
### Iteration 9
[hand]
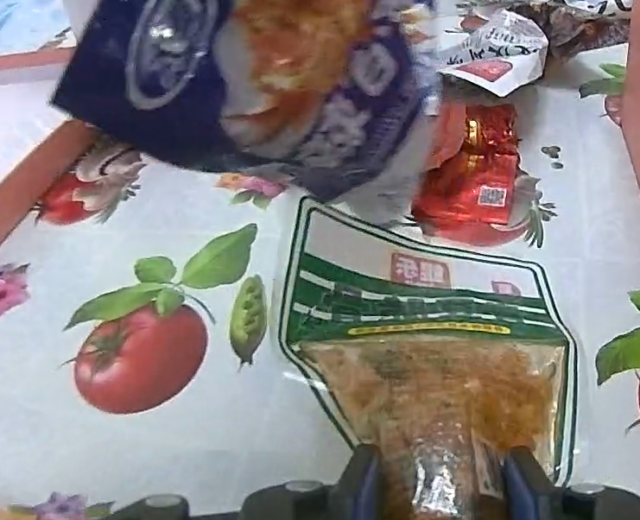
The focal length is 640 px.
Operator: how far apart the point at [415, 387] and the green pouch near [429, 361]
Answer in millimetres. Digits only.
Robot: 10

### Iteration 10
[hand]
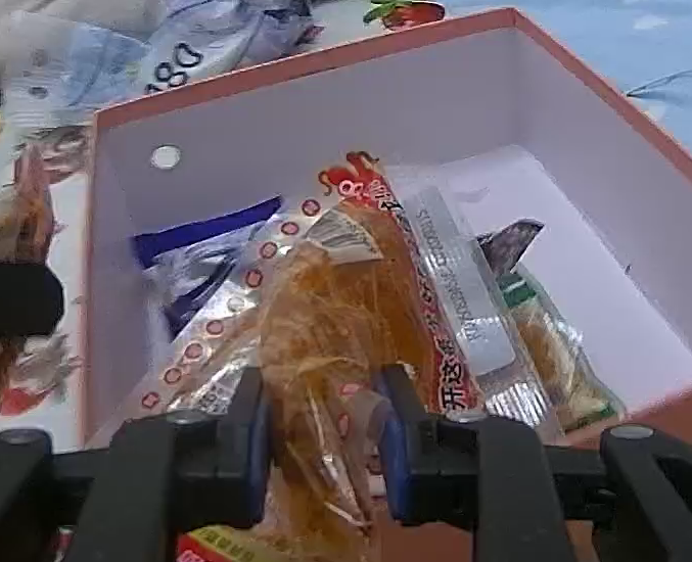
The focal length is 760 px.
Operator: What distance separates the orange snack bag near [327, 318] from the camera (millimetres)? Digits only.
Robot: 157
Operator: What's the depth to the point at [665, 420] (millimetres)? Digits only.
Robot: 254
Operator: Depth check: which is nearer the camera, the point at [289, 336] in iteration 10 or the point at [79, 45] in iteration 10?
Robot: point at [289, 336] in iteration 10
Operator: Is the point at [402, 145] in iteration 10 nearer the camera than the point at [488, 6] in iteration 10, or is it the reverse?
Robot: point at [402, 145] in iteration 10
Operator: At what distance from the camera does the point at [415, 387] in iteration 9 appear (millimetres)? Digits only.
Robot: 150
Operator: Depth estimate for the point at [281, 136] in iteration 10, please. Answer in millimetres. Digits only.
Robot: 522
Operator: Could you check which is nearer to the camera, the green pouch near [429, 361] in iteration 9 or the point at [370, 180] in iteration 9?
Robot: green pouch near [429, 361] in iteration 9
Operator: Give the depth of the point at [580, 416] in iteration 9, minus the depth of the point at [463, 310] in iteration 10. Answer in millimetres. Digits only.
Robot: 66
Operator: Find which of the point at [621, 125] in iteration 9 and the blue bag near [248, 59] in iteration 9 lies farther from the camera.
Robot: point at [621, 125] in iteration 9
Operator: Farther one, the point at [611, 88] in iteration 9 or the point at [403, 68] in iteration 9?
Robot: point at [611, 88] in iteration 9
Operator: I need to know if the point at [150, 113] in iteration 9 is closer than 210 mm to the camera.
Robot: yes
